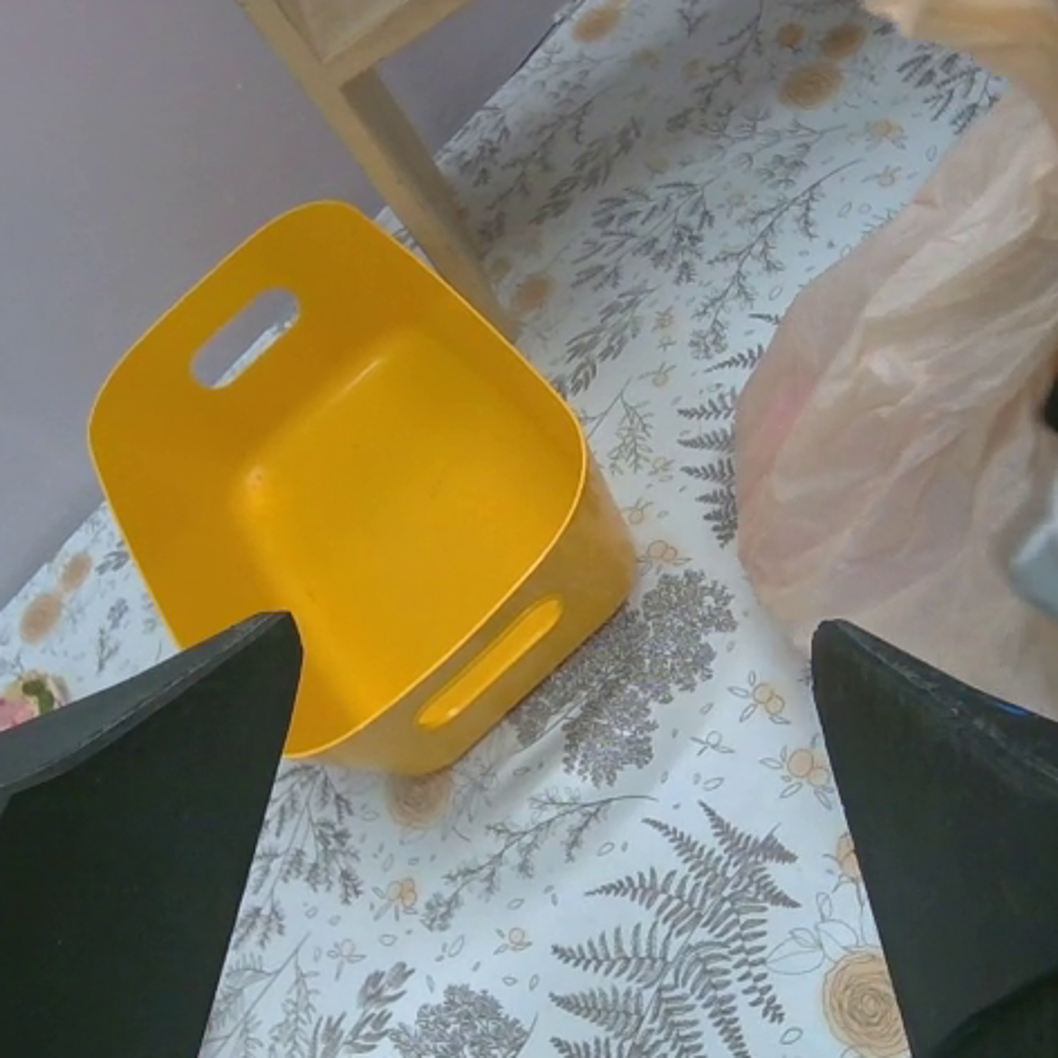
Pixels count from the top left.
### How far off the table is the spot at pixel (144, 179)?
Approx. 12.8 centimeters

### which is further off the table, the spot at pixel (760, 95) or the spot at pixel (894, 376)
The spot at pixel (894, 376)

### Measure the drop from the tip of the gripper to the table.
Approx. 28.3 centimeters

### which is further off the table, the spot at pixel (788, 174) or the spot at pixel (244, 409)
The spot at pixel (244, 409)

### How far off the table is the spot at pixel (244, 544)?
Approx. 1.9 centimeters

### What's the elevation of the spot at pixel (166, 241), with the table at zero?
Approx. 9.0 centimeters

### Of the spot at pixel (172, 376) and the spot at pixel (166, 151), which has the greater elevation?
The spot at pixel (166, 151)

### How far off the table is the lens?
Approx. 41.4 centimeters

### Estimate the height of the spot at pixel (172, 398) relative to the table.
Approx. 8.3 centimeters

